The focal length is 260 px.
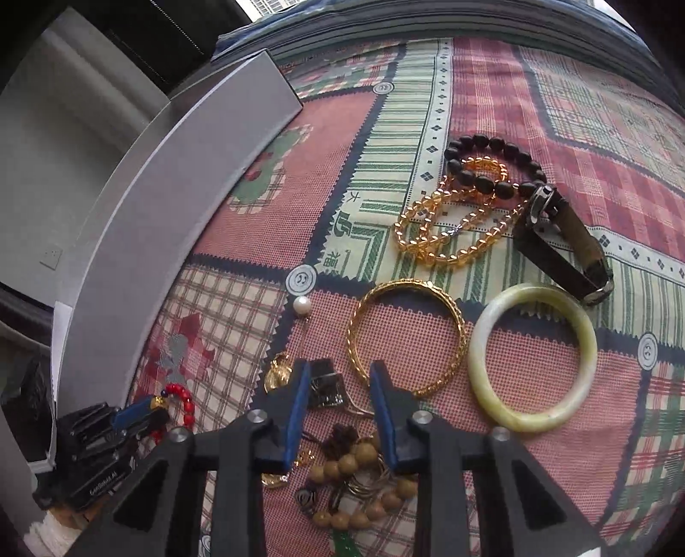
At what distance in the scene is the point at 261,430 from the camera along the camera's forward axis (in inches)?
2.80

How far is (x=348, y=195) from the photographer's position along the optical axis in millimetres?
189

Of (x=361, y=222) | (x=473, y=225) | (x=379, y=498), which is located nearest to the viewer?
(x=379, y=498)

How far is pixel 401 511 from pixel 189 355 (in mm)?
203

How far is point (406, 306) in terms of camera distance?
0.480 feet

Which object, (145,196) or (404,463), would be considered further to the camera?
(145,196)

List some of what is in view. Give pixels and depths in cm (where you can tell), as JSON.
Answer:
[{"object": "brown wooden bead bracelet", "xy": [364, 484]}, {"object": "gold bangle", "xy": [407, 334]}, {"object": "dark bead bracelet", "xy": [492, 165]}, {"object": "small dark square charm", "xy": [326, 388], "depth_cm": 14.2}, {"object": "pale jade bangle", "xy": [533, 358]}, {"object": "dark strap", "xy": [561, 253]}]

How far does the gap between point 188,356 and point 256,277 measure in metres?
0.097

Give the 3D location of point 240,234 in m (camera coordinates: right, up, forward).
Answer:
(-0.089, 0.056, 0.223)

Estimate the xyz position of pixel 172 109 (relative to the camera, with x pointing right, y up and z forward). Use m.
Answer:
(-0.321, 0.362, 0.334)

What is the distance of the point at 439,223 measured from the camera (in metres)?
0.153

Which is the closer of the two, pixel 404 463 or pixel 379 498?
pixel 404 463

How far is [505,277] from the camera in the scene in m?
0.128

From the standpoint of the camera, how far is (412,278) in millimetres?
151

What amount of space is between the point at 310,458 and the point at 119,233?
24.1cm

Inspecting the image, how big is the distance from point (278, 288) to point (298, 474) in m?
0.127

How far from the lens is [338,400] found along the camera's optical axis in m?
0.138

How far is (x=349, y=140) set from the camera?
0.697 feet
